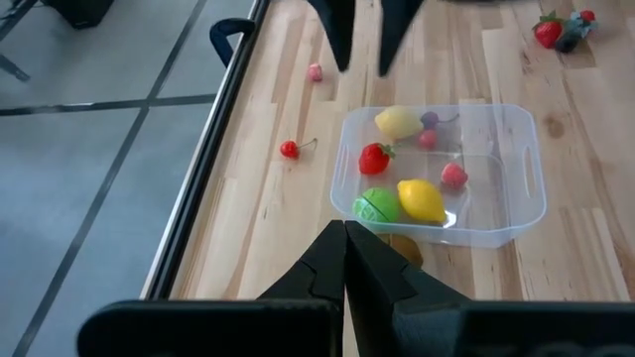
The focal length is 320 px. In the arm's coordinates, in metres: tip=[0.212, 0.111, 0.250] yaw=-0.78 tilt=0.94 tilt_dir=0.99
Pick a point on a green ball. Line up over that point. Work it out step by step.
Green ball: pixel (376, 204)
Spot straight below the gripper: (398, 333)
Error right in the picture: about -0.006 m
Error up in the picture: about 0.131 m
Picture right, in the arm's axes = (cos(yaw), sin(yaw)) = (cos(-0.78), sin(-0.78)) = (0.711, -0.703)
Picture up, in the arm's axes = (-sin(yaw), cos(yaw)) = (0.703, 0.711)
Move = error right * picture right + error up * picture up = -0.006 * (0.711, -0.703) + 0.131 * (0.703, 0.711) = (0.088, 0.097) m
New position = tip + move = (0.212, 0.111) + (0.088, 0.097) = (0.300, 0.208) m
Distance to move = sqrt(0.088^2 + 0.097^2) = 0.131 m
Lined up to begin with (within 0.02 m)? 0.131 >= 0.02, so no
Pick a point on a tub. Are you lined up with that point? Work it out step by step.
Tub: pixel (526, 173)
Spot straight below the gripper: (398, 333)
Error right in the picture: about 0.167 m
Error up in the picture: about 0.164 m
Picture right, in the arm's axes = (cos(yaw), sin(yaw)) = (cos(-0.78), sin(-0.78)) = (0.711, -0.703)
Picture up, in the arm's axes = (-sin(yaw), cos(yaw)) = (0.703, 0.711)
Move = error right * picture right + error up * picture up = 0.167 * (0.711, -0.703) + 0.164 * (0.703, 0.711) = (0.234, -0.001) m
New position = tip + move = (0.212, 0.111) + (0.234, -0.001) = (0.446, 0.110) m
Distance to move = sqrt(0.234^2 + (-0.001)^2) = 0.234 m
Lined up (within 0.02 m)? 0.234 >= 0.02, so no
